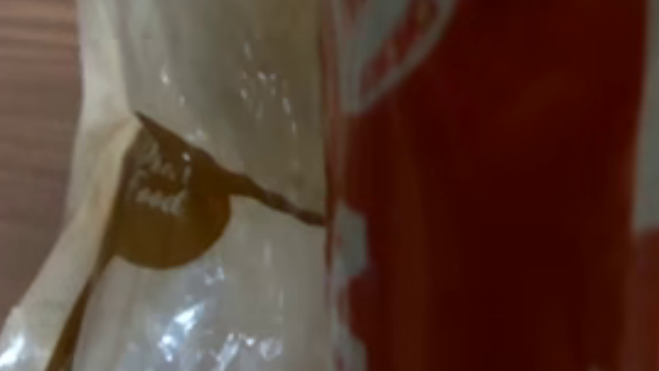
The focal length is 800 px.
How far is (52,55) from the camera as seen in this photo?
0.961 feet

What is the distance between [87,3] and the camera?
28.3 centimetres

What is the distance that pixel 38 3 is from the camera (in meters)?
0.289

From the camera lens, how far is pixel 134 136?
0.936 ft

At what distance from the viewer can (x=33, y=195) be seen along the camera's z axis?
0.309 meters

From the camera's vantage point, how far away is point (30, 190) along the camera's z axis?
30.8 cm

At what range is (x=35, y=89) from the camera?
0.297 metres

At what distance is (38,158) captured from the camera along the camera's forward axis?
304 millimetres
